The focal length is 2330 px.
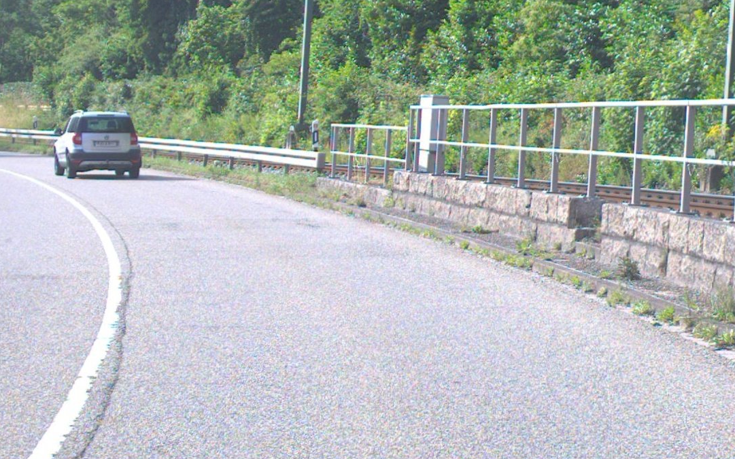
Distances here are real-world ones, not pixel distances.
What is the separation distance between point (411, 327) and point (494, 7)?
53730mm

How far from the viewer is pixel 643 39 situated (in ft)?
196

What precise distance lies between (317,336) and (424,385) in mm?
3113

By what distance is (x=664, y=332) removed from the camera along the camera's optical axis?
1702cm

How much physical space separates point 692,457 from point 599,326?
6721 millimetres

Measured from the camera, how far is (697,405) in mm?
12736

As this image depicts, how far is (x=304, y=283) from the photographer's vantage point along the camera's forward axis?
22.0 metres

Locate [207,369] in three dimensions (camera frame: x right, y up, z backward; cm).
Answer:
(-101, -87, -1474)

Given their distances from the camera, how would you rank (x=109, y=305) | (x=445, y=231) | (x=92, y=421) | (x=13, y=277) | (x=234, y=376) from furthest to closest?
(x=445, y=231) > (x=13, y=277) > (x=109, y=305) > (x=234, y=376) > (x=92, y=421)

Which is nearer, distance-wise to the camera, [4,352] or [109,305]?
[4,352]

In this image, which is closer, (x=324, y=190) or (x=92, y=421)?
(x=92, y=421)

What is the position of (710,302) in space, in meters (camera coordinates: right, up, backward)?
(2.50, -0.53, -16.97)

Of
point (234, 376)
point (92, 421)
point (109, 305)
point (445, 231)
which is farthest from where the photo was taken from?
point (445, 231)

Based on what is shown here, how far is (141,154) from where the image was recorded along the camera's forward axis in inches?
2213

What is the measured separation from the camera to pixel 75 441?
11419mm

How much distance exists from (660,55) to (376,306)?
31.6 meters

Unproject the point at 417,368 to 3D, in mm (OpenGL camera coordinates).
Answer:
(311, -864, -14564)

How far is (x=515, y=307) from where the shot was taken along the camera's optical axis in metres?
19.1

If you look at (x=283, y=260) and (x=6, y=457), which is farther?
(x=283, y=260)

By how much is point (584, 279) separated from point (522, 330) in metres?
5.22

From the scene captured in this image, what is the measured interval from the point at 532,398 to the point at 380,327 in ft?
14.5

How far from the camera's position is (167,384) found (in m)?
13.8

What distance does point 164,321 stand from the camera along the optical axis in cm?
1814
